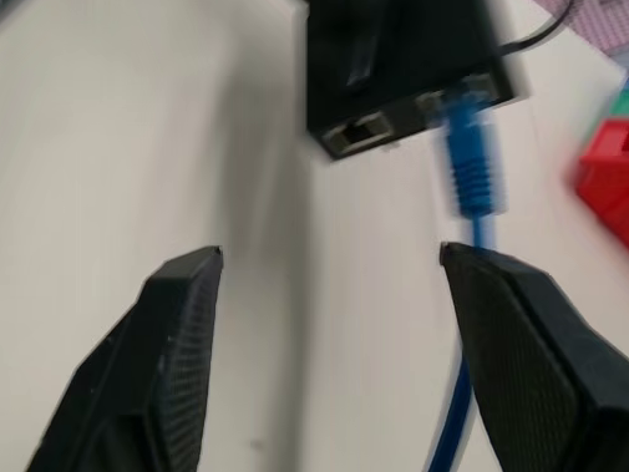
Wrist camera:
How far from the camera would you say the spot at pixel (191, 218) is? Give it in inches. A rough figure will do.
9
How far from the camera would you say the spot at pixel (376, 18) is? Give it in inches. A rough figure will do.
6
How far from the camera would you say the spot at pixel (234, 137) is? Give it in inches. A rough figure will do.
10
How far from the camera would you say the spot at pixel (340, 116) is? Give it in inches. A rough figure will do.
6
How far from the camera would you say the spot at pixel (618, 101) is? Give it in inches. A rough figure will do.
21
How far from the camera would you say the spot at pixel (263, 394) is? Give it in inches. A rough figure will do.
8
